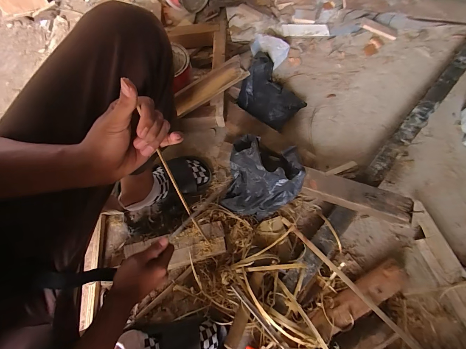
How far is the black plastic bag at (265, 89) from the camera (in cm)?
83.4
